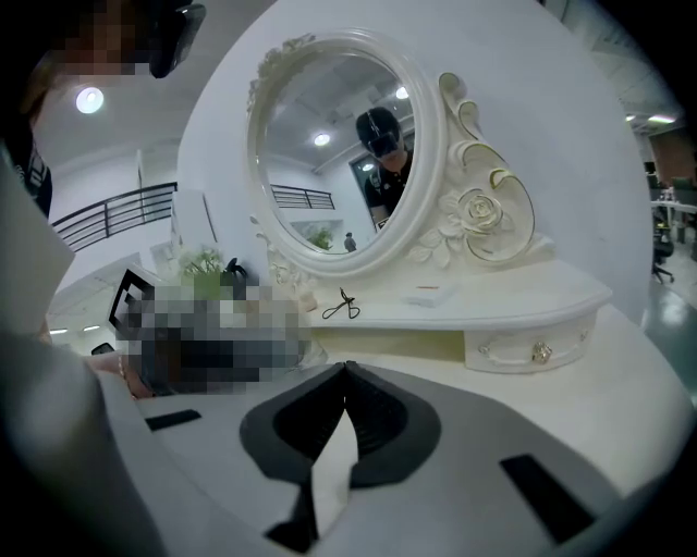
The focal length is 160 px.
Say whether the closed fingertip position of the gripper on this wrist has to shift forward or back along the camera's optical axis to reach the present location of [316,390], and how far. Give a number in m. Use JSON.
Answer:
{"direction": "back", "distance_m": 0.034}

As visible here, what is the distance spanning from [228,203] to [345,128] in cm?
83.6

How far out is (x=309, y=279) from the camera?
1.431 feet

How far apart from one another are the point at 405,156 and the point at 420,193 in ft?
0.28

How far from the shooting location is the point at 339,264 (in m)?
0.36

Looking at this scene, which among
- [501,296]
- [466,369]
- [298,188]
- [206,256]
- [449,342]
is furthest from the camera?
[298,188]

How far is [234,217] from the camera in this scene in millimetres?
757

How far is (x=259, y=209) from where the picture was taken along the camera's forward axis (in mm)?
453

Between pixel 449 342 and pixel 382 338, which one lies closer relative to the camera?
pixel 449 342

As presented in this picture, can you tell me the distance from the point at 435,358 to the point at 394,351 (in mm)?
73

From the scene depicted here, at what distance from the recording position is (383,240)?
0.28m

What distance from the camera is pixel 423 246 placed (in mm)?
263

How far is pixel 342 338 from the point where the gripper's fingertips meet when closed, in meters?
0.29

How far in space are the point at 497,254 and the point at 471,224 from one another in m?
0.06

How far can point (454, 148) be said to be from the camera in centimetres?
17.6

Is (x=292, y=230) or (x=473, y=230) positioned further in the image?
(x=292, y=230)

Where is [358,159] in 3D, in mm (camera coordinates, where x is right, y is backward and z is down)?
(22, -300, -255)

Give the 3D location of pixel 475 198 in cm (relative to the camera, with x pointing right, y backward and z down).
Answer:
(18.0, -18.5, -11.7)

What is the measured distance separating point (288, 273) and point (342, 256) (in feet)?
0.68

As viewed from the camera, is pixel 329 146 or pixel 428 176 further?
pixel 329 146

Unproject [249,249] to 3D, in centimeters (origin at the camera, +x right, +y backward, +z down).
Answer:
(-49.8, -75.5, -15.8)

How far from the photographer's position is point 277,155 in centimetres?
39.5

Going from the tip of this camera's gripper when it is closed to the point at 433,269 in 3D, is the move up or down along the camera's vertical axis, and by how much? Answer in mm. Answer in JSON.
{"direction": "up", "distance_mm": 73}

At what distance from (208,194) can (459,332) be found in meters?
1.60

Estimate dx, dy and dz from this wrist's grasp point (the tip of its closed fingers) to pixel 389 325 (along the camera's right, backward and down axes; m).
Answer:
(0.061, -0.104, 0.007)

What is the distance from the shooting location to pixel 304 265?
420 millimetres

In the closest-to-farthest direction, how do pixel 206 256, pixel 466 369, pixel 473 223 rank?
1. pixel 466 369
2. pixel 473 223
3. pixel 206 256
